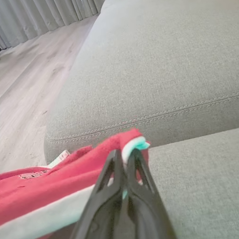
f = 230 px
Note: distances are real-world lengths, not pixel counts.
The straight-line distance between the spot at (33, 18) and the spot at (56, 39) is 86 centimeters.
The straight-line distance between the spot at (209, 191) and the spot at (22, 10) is 378 centimeters.
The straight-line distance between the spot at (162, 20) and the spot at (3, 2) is 339 centimeters.
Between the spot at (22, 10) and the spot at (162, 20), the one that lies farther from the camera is the spot at (22, 10).
